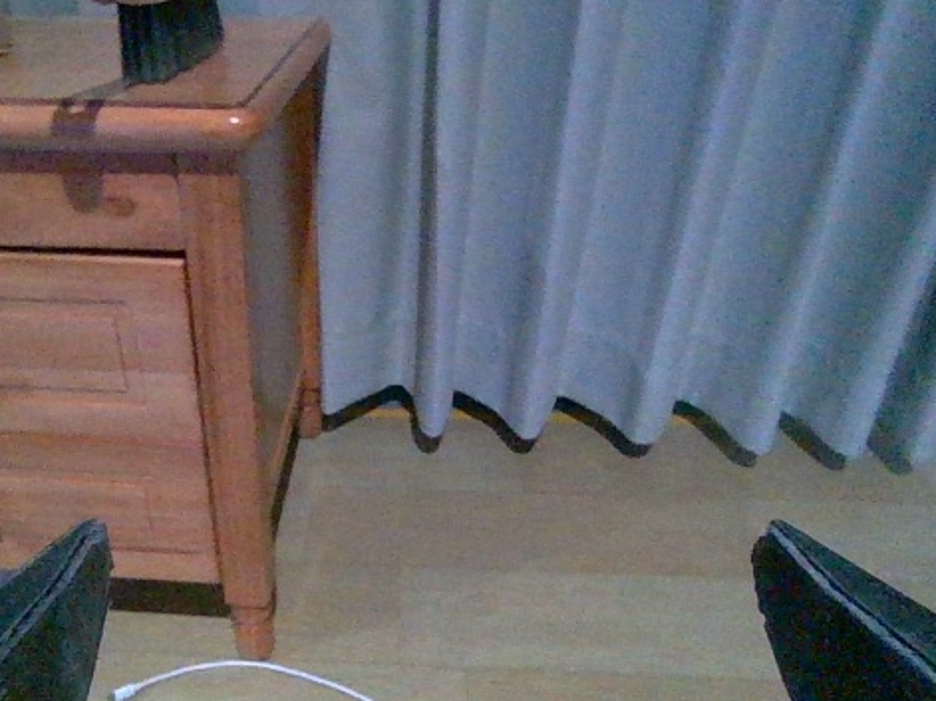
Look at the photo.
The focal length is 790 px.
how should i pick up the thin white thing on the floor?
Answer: gently pinch it near its end
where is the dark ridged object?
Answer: it's on top of the wooden cabinet.
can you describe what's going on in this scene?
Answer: it's an indoor corner with a wooden cabinet with drawers on the left and long pale blue-grey curtains hanging behind it. a white cable lies on the light wood-look floor, and two dark gripper fingers show at the bottom corners. something dark and ridged sits on top of the cabinet.
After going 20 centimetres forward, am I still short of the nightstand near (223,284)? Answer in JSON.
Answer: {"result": true}
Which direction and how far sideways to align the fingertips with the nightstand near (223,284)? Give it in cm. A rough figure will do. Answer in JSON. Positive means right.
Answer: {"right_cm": -10}
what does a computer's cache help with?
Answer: getting frequently used data faster
